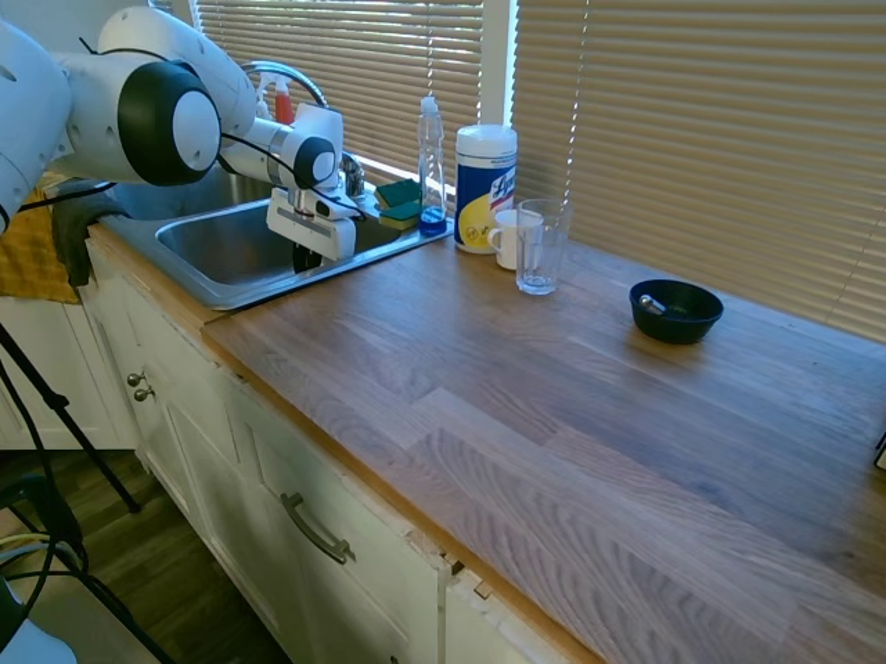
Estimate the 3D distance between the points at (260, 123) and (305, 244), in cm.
23.5
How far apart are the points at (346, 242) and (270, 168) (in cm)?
18.6
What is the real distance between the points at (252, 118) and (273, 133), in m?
0.196
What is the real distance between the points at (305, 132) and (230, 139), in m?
0.219
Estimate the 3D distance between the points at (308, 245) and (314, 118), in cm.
23.4
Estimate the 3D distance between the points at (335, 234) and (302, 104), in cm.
21.5
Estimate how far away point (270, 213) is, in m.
1.053
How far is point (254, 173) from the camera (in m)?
0.871
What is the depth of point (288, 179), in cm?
85.3
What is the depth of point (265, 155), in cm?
84.2
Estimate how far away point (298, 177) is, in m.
0.849
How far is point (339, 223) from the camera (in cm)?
96.0
